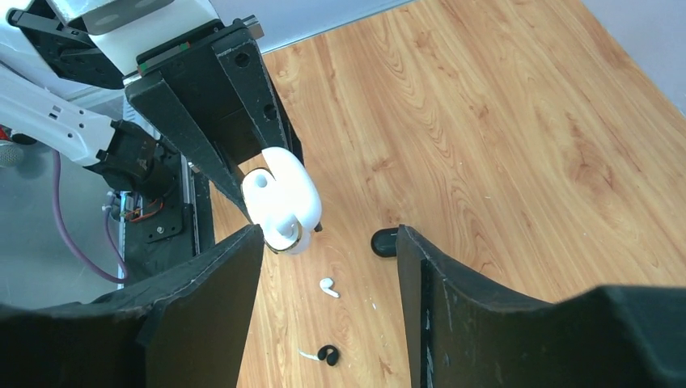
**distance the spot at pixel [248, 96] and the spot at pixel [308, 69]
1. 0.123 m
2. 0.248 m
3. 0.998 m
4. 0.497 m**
4. 0.497 m

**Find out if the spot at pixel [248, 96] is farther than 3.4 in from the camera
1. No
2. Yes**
2. Yes

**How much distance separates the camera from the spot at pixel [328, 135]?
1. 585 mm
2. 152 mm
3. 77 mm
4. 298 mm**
1. 585 mm

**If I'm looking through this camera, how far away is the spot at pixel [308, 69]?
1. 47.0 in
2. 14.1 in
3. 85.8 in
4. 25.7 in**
4. 25.7 in

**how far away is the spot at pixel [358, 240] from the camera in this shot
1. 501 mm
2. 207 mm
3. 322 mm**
1. 501 mm

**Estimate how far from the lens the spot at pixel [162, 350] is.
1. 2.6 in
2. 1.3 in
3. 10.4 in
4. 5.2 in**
1. 2.6 in

